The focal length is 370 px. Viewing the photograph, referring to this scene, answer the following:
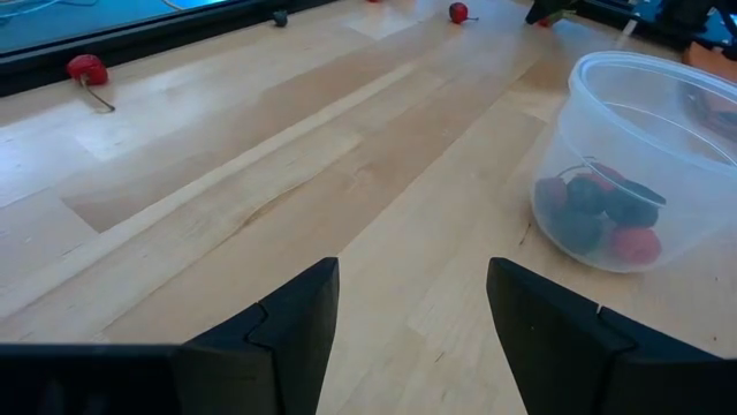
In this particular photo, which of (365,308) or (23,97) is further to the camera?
(23,97)

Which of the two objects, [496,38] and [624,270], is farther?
[496,38]

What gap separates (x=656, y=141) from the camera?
158 mm

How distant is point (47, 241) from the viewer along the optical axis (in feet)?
0.573

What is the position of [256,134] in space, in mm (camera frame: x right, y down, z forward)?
(-80, -54, 258)

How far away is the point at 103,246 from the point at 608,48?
61.0 cm

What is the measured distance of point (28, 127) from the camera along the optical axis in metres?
0.227

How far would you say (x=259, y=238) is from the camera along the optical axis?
197 millimetres

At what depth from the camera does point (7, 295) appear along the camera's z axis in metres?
0.154

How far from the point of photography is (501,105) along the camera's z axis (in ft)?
1.135

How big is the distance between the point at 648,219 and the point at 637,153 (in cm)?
3.8

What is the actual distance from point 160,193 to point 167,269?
55 millimetres

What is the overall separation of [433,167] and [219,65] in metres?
0.207

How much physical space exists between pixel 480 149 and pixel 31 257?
27.7 cm

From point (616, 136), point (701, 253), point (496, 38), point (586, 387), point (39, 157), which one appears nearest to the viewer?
point (586, 387)

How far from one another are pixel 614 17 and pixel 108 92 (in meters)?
0.652

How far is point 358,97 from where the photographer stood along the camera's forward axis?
0.316 meters

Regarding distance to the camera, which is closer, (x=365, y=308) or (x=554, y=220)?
(x=365, y=308)

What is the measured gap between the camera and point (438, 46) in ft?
1.389

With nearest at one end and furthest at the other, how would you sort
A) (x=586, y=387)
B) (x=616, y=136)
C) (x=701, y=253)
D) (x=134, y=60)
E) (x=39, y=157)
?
(x=586, y=387), (x=616, y=136), (x=39, y=157), (x=701, y=253), (x=134, y=60)

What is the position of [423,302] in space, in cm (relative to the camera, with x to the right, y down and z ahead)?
(2.6, 4.5, 18.6)

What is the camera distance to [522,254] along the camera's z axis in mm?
219

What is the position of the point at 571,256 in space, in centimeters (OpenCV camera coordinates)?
(11.9, 2.7, 22.0)
